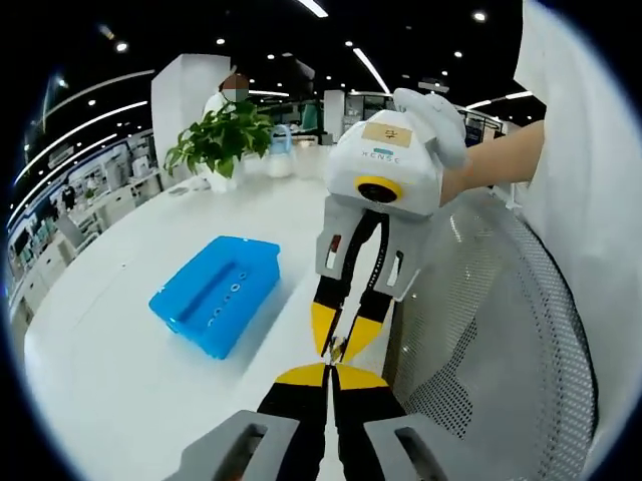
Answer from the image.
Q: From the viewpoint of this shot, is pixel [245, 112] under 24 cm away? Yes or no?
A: no
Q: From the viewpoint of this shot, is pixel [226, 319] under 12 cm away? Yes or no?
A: no
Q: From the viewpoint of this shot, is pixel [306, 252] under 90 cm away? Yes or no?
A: yes
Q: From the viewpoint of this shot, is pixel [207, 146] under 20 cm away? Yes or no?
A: no
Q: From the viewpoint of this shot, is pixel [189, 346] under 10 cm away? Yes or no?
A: no
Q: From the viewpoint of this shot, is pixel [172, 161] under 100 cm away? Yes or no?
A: yes
